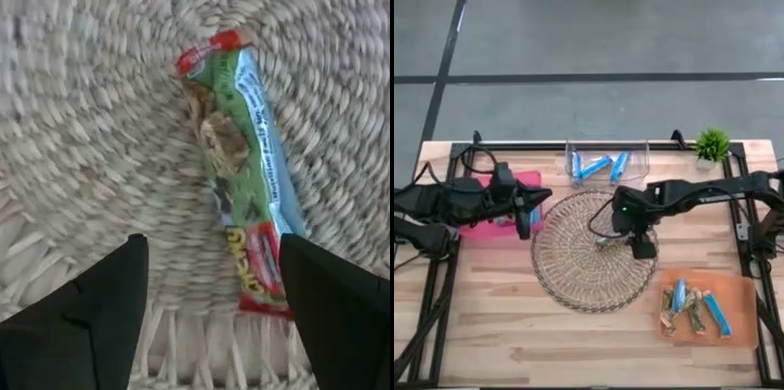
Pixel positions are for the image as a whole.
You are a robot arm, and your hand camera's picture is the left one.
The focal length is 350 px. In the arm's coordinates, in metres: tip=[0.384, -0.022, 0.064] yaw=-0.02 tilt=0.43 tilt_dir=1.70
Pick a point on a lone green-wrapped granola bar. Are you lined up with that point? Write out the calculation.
Lone green-wrapped granola bar: pixel (240, 162)
Going straight down, the gripper lands at: (218, 239)
Error right in the image ~ 0.008 m
Error up in the image ~ 0.033 m
Image right, in the arm's axes = (cos(yaw), sin(yaw)) = (cos(-0.02), sin(-0.02)) = (1.000, -0.020)
Image up, in the arm's axes = (-sin(yaw), cos(yaw)) = (0.020, 1.000)
Move = error right * image right + error up * image up = 0.008 * (1.000, -0.020) + 0.033 * (0.020, 1.000) = (0.009, 0.033) m
Goal = tip + move = (0.384, -0.022) + (0.009, 0.033) = (0.393, 0.011) m
Distance to move = sqrt(0.009**2 + 0.033**2) = 0.034 m
Lined up (within 0.02 m)? 0.034 >= 0.02, so no
